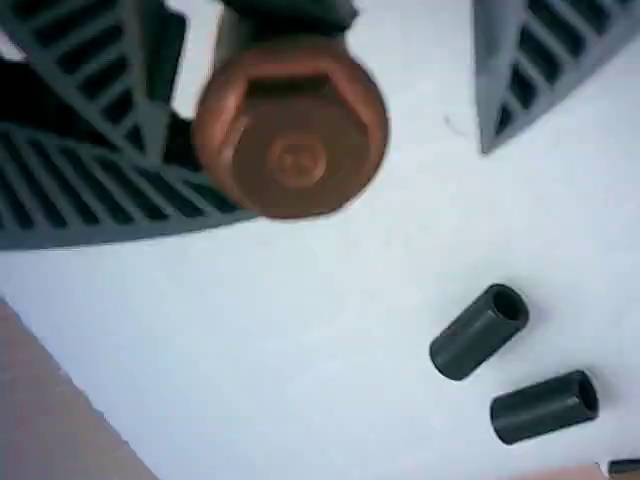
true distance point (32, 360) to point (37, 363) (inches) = 0.1
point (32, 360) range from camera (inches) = 9.0
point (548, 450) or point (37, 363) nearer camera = point (37, 363)
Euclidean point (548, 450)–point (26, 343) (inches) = 12.1
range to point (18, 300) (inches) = 9.3
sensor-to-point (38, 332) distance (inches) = 9.2
